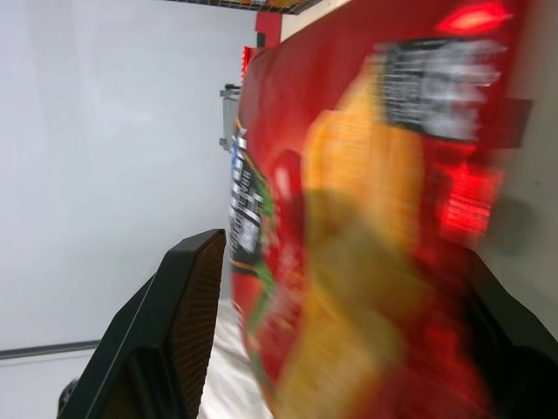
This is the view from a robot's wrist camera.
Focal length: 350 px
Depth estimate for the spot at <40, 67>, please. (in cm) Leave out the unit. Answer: 78.5
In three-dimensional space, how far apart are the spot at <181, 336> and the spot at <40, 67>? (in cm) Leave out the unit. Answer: 96.2
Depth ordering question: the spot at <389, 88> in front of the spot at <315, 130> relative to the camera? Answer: yes
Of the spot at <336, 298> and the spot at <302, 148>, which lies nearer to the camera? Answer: spot at <336, 298>
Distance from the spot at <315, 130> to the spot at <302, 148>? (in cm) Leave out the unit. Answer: 0.9
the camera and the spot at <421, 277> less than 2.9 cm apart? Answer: no
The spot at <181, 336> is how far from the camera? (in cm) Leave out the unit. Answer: 6.6
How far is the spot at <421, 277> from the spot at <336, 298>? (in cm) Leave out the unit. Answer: 2.6
